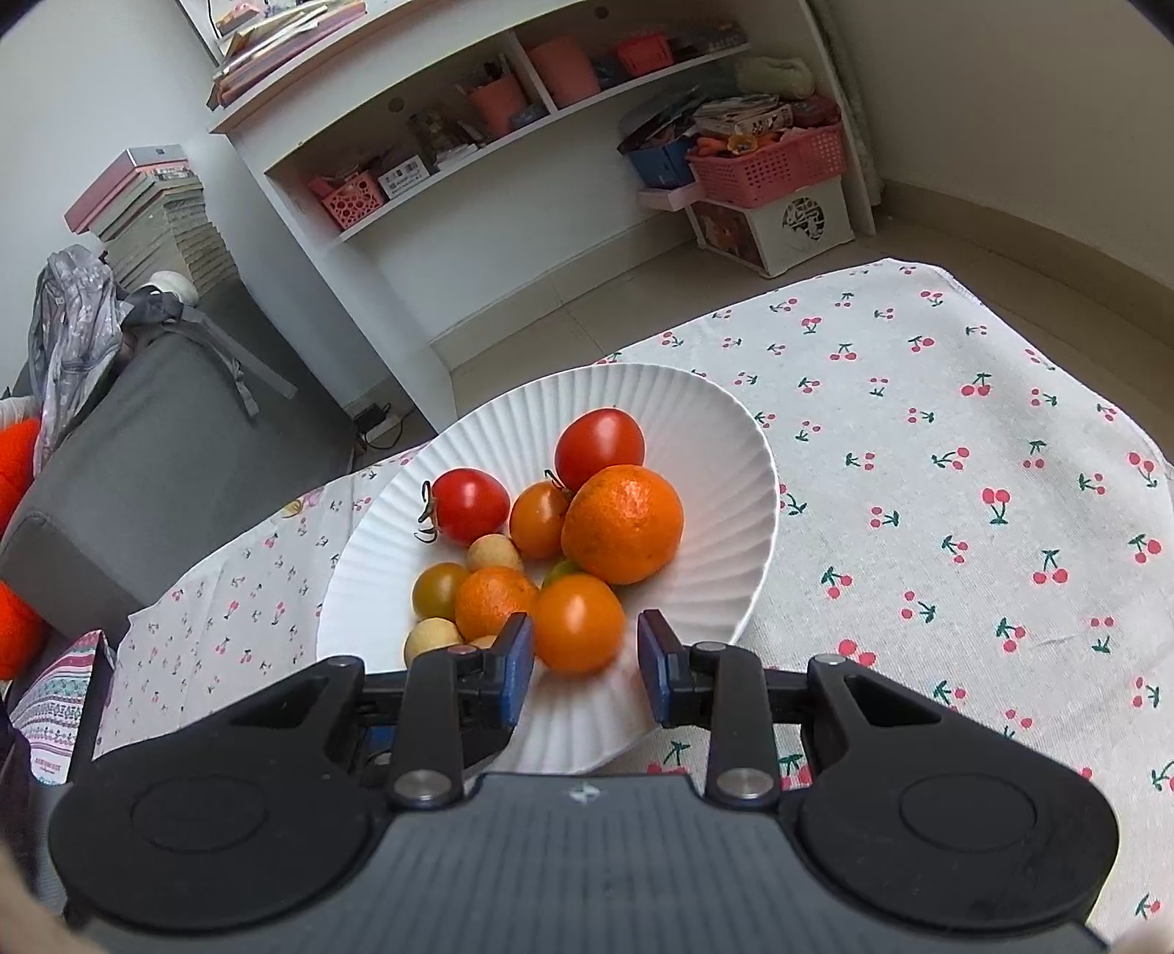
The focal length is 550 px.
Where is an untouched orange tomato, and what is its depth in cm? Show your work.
Position in the image: (580, 624)
Edges: (573, 575), (584, 673)
Size in pixels = sqrt((584 - 573)^2 + (673 - 575)^2) = 99 px
Physical size ≈ 3.3 cm
Depth = focal length * physical size / size in pixels = 550 * 3.3 / 99 = 18.3 cm
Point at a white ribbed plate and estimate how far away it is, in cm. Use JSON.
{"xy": [703, 439], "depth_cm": 21.8}
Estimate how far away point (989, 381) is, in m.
0.20
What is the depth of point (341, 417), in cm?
116.0
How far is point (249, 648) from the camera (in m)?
0.32
